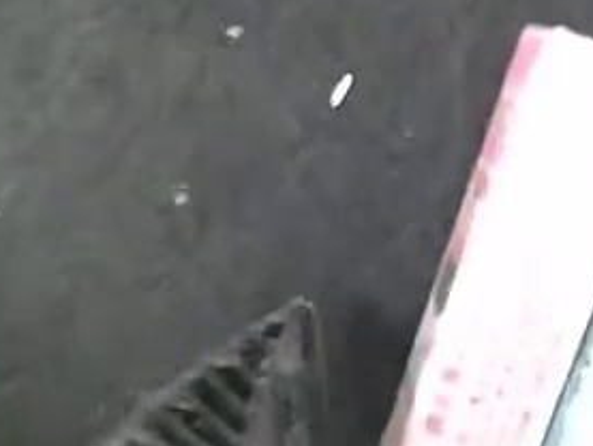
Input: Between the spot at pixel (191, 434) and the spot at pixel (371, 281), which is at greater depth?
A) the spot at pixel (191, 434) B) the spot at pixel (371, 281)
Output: B
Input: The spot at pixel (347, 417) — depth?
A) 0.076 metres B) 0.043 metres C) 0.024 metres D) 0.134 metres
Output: D
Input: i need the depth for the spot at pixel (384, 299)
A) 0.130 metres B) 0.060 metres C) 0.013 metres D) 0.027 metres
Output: A
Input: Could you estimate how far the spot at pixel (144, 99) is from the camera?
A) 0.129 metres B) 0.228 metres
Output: A
